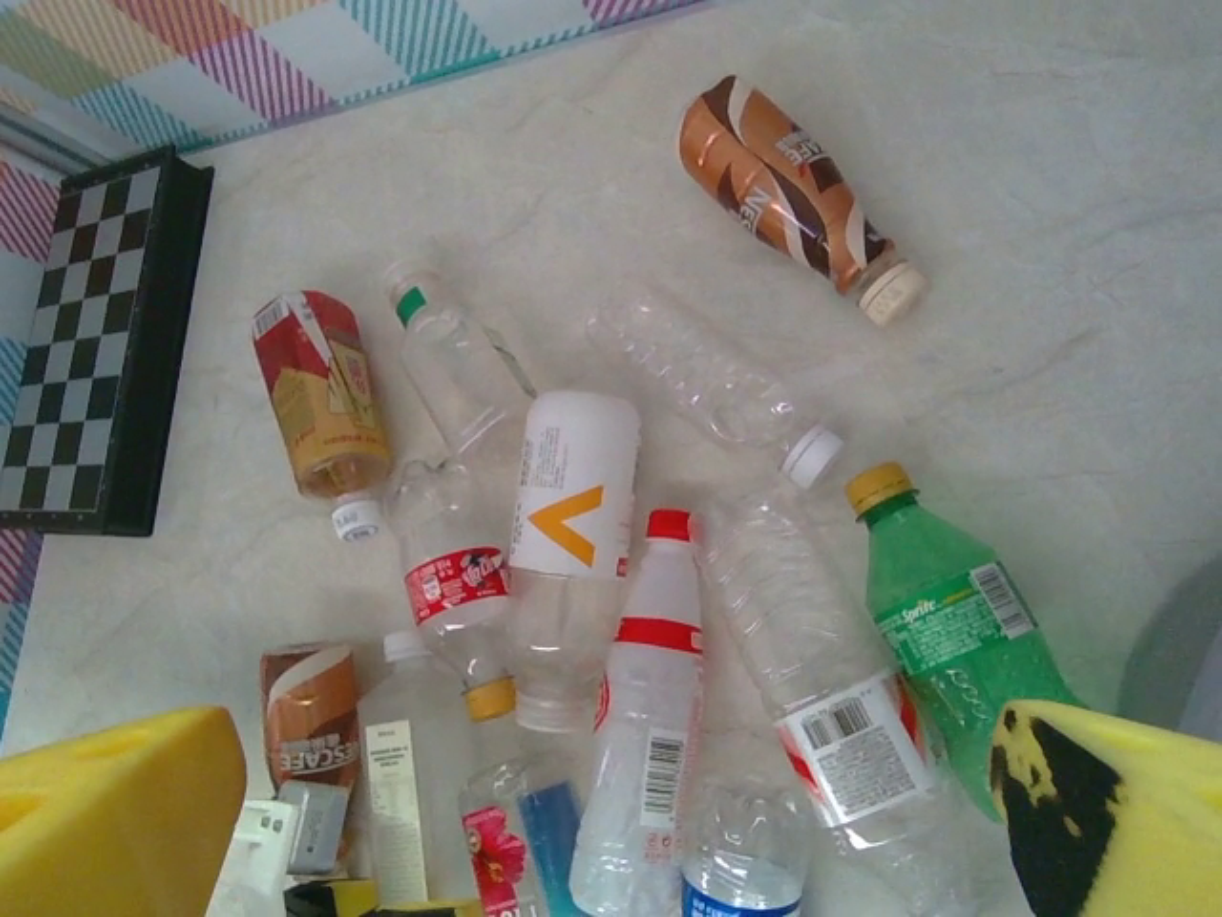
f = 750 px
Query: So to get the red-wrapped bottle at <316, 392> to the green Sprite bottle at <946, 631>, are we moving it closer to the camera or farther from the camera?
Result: Closer.
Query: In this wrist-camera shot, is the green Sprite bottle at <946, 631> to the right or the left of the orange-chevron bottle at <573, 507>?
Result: Right.
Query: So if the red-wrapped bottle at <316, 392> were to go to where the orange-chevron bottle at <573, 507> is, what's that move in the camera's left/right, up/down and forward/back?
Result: 179 mm to the right / 71 mm down / 107 mm back.
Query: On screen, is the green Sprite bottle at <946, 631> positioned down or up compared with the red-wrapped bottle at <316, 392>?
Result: Down.
